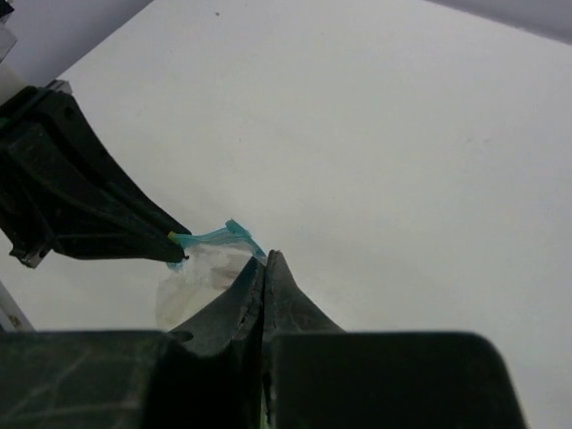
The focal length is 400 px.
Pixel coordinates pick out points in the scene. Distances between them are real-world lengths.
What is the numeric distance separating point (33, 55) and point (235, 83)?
380 millimetres

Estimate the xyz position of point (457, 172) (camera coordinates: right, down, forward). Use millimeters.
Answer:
(188, -46, 434)

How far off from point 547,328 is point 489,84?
0.951 ft

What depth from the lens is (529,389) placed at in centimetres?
32.9

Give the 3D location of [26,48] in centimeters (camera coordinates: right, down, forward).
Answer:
(-43.6, -27.9, 65.3)

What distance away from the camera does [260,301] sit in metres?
0.10

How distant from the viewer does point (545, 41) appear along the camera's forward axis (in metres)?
0.49

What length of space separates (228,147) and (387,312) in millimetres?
285

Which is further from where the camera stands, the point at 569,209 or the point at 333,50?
the point at 333,50

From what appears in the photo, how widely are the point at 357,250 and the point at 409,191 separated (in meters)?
0.09

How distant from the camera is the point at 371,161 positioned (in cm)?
46.3

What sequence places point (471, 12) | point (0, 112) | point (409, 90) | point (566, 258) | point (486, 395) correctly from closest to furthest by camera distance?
point (486, 395)
point (0, 112)
point (566, 258)
point (409, 90)
point (471, 12)

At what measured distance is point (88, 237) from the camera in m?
0.25

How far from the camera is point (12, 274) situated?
1.613 feet

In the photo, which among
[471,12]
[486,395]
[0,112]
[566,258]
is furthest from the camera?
[471,12]

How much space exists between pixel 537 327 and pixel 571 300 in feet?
0.13

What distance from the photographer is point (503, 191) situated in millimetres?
413

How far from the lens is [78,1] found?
2.215 feet

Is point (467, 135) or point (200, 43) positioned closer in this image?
point (467, 135)

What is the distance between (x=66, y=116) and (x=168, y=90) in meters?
0.39

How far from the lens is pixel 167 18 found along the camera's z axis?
2.255 ft

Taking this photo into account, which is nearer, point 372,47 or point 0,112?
point 0,112

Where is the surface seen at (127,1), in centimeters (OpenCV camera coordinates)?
(-29.8, -40.0, 73.2)
